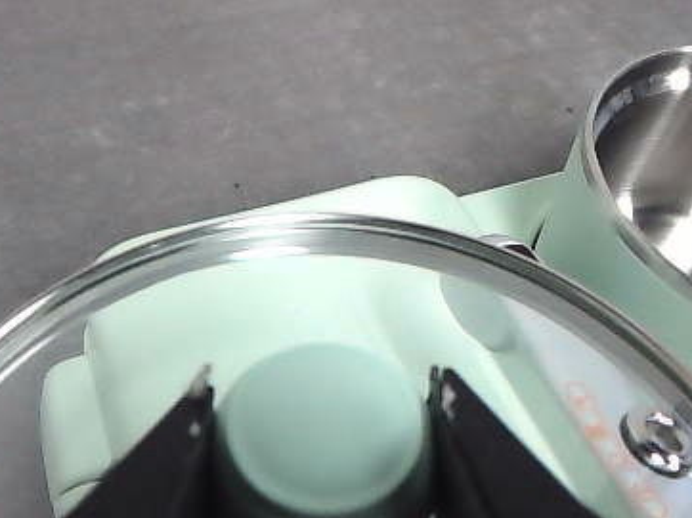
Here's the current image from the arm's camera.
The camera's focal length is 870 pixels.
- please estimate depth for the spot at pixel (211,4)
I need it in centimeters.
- 57.3 centimeters
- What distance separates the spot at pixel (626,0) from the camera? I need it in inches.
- 24.8 inches
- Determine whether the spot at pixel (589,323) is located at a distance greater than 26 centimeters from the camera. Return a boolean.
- false
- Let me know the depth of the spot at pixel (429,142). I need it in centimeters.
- 51.6 centimeters
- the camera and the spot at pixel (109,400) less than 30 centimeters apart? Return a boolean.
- true
